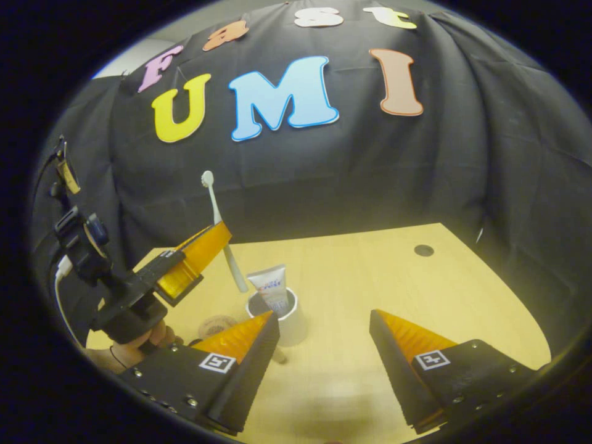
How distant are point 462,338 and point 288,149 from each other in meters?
0.68

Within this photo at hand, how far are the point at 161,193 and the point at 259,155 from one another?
0.47 m

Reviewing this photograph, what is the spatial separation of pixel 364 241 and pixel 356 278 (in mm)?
167

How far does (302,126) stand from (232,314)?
0.58 m

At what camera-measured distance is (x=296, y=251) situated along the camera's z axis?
54.1cm

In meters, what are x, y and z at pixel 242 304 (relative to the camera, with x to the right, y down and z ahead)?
(-0.119, 0.192, 0.371)

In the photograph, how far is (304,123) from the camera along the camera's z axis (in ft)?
1.73

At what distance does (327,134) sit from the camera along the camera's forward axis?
20.75 inches

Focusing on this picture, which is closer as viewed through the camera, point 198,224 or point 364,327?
point 364,327

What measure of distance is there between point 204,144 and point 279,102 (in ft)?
1.00

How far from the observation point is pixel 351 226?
630 millimetres

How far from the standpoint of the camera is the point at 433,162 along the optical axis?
500mm

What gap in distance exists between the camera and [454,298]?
0.26 metres

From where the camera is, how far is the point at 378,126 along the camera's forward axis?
48.9 centimetres

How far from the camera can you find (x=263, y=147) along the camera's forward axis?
577 millimetres

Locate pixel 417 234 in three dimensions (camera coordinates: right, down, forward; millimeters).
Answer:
(354, 39, 502)

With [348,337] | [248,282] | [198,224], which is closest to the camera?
[348,337]

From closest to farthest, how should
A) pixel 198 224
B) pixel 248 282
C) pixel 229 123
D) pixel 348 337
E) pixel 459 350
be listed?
1. pixel 459 350
2. pixel 348 337
3. pixel 248 282
4. pixel 229 123
5. pixel 198 224

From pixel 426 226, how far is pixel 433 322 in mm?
397

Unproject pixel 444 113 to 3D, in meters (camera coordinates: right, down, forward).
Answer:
(0.468, -0.421, 0.413)

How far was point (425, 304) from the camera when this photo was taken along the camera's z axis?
0.900 ft

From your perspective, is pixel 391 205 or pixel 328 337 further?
pixel 391 205

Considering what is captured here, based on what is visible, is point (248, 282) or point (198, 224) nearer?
point (248, 282)
